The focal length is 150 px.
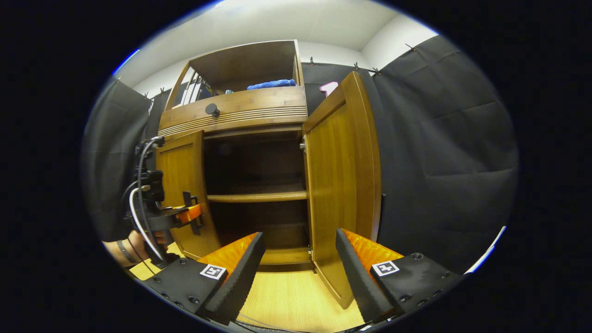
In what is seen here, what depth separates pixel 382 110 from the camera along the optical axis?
924 millimetres

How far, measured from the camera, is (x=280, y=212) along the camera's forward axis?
823 mm

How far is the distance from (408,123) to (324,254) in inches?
41.24

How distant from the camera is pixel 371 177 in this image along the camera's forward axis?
137 mm

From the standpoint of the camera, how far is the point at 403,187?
0.819 metres

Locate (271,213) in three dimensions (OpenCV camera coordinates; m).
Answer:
(-0.149, 0.290, 0.821)

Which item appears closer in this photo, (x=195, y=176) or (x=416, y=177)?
(x=195, y=176)

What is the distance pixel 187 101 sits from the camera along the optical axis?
473 mm

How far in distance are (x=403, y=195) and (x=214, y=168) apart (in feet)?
4.043

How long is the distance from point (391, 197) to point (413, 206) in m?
0.191

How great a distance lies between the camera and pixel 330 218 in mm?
275

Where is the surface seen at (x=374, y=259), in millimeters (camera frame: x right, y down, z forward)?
(55, 72, 76)

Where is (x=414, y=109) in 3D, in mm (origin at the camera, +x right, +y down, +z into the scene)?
(826, -480, 710)

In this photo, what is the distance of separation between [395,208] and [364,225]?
0.962 m

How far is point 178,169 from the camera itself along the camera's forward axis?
361 mm

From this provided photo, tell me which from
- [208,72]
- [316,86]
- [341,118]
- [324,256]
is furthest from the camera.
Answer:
[316,86]

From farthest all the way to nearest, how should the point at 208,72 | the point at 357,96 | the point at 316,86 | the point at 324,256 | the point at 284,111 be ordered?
the point at 316,86, the point at 208,72, the point at 284,111, the point at 324,256, the point at 357,96

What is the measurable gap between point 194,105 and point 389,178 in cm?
121.4

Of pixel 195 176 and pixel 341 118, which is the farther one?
pixel 195 176

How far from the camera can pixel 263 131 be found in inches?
17.33

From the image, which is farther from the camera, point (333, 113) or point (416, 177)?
point (416, 177)

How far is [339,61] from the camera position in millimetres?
974

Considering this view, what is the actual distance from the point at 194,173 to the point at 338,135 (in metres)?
0.401
